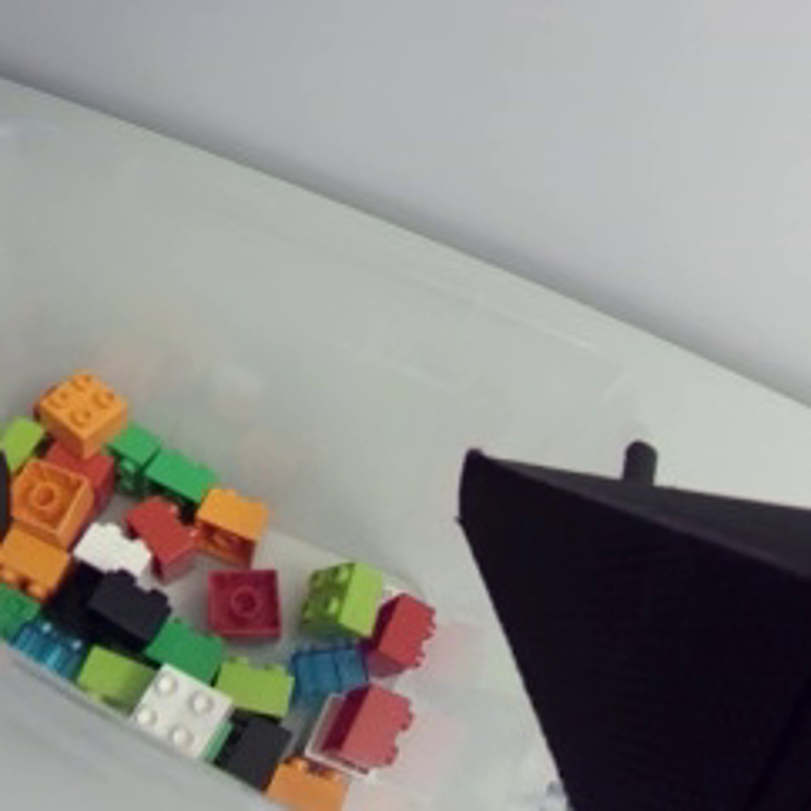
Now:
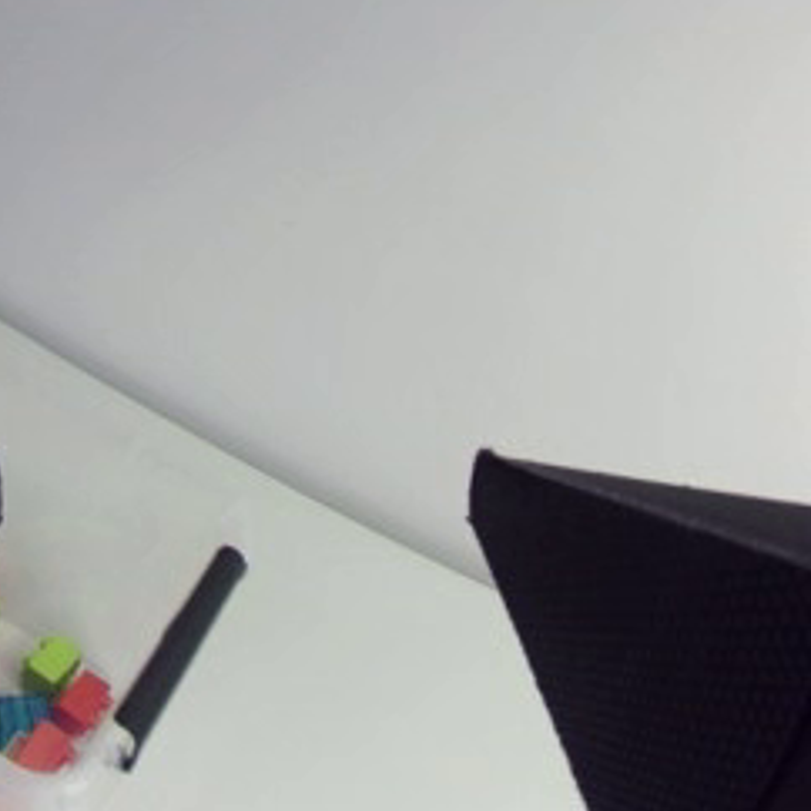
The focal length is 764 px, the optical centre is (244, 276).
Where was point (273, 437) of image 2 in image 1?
[545, 245]
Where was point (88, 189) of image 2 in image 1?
out of view
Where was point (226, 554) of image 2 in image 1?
[636, 448]
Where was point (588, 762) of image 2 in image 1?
on the gripper
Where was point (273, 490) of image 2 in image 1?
[553, 310]
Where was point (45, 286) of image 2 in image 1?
[245, 102]
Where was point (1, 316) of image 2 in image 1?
[196, 146]
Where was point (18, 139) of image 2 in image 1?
out of view
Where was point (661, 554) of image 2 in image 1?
on the gripper
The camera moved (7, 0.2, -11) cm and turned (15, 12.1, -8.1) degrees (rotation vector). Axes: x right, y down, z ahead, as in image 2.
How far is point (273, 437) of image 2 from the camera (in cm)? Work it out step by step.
In image 1: (545, 245)
Lens distortion: too large to triangulate
Depth by eye ~ 64.5 cm
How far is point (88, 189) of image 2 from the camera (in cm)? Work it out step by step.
In image 1: out of view, so can't triangulate
Depth by eye ~ 62.9 cm
